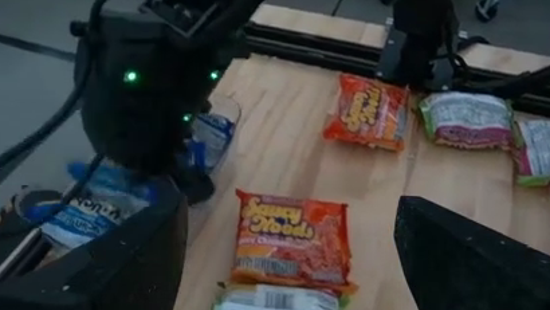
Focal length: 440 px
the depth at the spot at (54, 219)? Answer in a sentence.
The distance between the lens and the spot at (54, 219) is 43.9 cm.
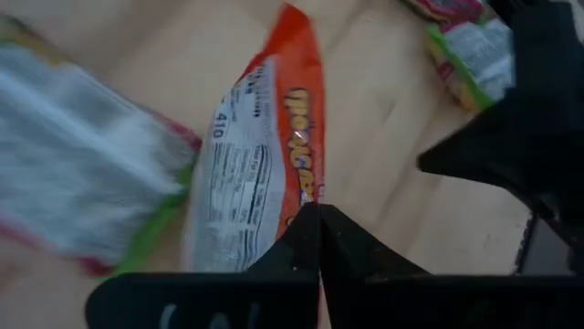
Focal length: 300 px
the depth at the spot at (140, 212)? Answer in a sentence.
The distance between the lens and the spot at (140, 212) is 18.1 cm.
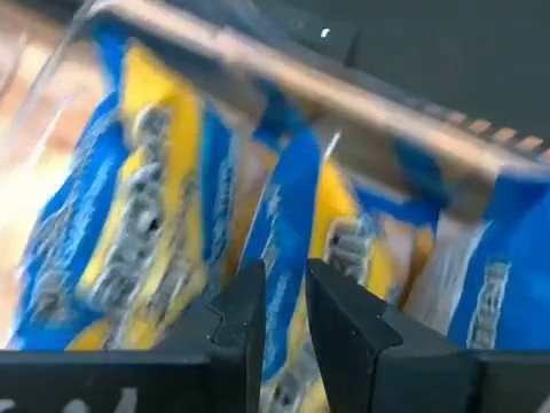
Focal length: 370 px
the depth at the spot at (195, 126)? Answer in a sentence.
The distance between the lens and the spot at (195, 126) is 11.9 cm.
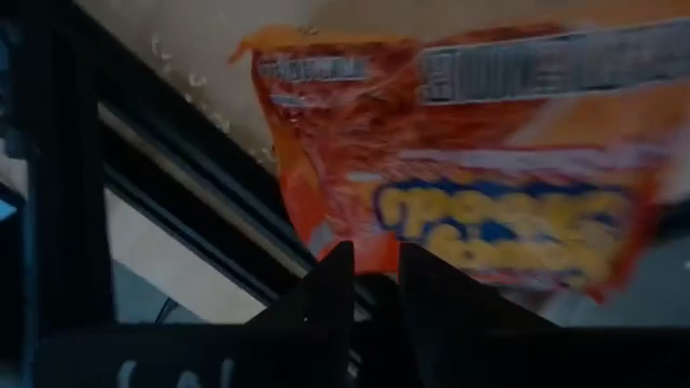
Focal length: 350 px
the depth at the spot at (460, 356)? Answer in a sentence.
The distance between the lens and the spot at (460, 356) is 6.2 cm.
